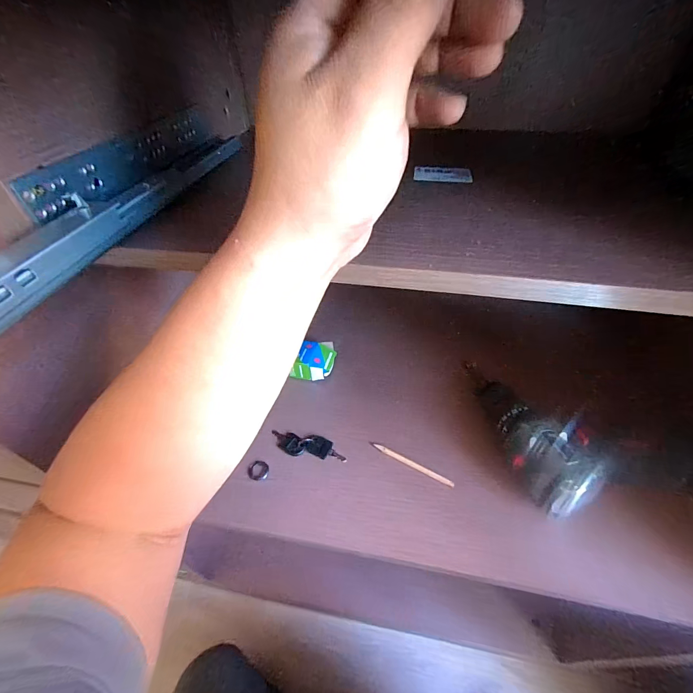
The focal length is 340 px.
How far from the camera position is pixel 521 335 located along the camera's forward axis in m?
0.441

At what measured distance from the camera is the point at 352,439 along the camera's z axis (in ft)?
1.416

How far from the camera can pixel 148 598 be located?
0.224m

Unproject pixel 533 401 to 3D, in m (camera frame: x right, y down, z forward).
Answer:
(0.242, 0.072, 0.436)

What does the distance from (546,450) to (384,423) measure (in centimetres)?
18.7

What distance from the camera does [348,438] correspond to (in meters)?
0.432

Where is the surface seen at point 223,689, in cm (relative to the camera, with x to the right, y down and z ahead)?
(-18.3, 50.7, 49.9)

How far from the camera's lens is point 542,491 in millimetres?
343

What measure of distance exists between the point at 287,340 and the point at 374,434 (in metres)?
0.267

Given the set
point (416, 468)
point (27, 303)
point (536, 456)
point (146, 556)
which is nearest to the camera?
point (27, 303)

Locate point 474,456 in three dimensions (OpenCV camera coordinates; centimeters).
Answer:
(15.8, 13.5, 41.7)

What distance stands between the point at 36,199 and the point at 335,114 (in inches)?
10.06

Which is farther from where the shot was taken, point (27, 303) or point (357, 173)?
point (27, 303)

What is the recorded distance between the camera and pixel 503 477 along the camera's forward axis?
15.34 inches

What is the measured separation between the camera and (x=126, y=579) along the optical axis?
21.4cm

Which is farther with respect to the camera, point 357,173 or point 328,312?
point 328,312

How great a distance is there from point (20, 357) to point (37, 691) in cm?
27.0

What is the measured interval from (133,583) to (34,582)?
5.1 centimetres

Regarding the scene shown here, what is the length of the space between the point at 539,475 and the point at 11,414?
52.0 centimetres

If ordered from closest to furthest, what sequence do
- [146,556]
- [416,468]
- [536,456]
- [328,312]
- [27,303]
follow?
[27,303], [146,556], [536,456], [416,468], [328,312]

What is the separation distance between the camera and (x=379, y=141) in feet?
0.410

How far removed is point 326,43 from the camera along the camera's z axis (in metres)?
0.122

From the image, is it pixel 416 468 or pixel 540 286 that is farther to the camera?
pixel 416 468
